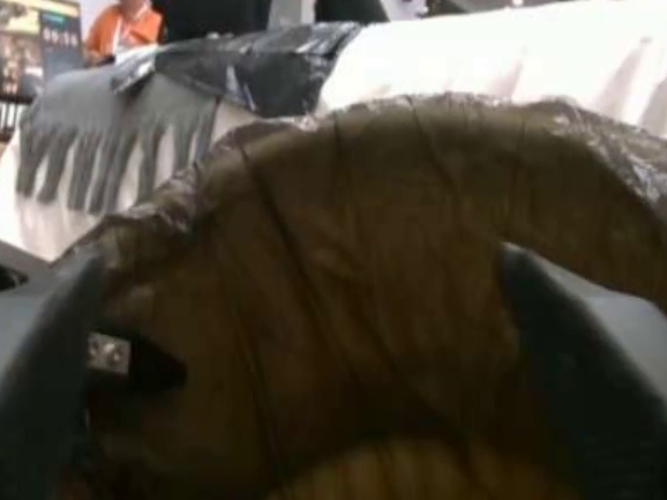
What's the camera-distance offset of the spot at pixel (x=175, y=150) beyond the spot at pixel (x=472, y=125)? (Unit: mm) -> 402 millimetres.
depth of the spot at pixel (x=302, y=88)
(Unit: mm) -> 500 millimetres.
How far does the camera sit from the spot at pixel (x=306, y=51)? (Unit: mm) -> 515 millimetres.
Is the spot at pixel (x=49, y=228) or is the spot at pixel (x=544, y=188) the farther one from the camera? -> The spot at pixel (x=49, y=228).
Is the spot at pixel (x=312, y=206) out past 380 millimetres from the camera? -> Nope.
